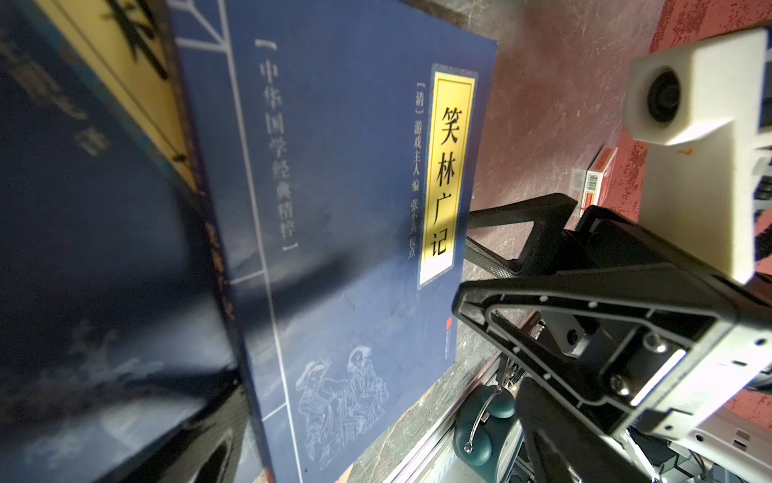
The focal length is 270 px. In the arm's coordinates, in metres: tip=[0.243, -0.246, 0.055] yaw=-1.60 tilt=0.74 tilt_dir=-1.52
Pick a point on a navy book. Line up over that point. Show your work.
Navy book: at (333, 98)
Spot straight below the gripper: (342, 357)
Error right in the image: about 0.004 m
Error up in the image: about 0.087 m
Image right, in the arm's axes = (cos(yaw), sin(yaw)) = (cos(-1.60), sin(-1.60)) = (-0.029, -1.000)
Image up, in the arm's axes = (-sin(yaw), cos(yaw)) = (1.000, -0.029)
Move = error right * image right + error up * image up = 0.004 * (-0.029, -1.000) + 0.087 * (1.000, -0.029) = (0.087, -0.007) m
Target = tip + move = (0.243, -0.246) + (0.087, -0.007) = (0.330, -0.253) m
Distance to move = sqrt(0.087^2 + (-0.007)^2) = 0.087 m
Already lined up (within 0.02 m)? 0.087 >= 0.02, so no
